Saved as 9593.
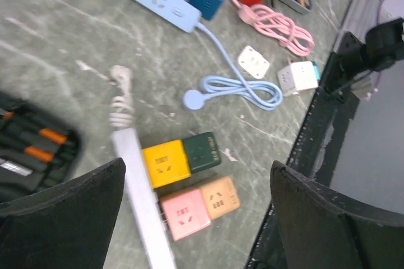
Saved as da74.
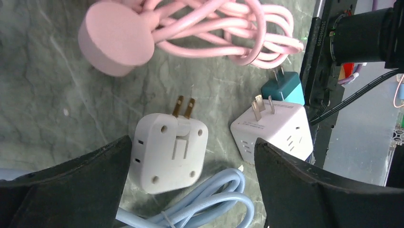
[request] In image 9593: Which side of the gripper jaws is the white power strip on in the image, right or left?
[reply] left
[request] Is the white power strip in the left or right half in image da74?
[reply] right
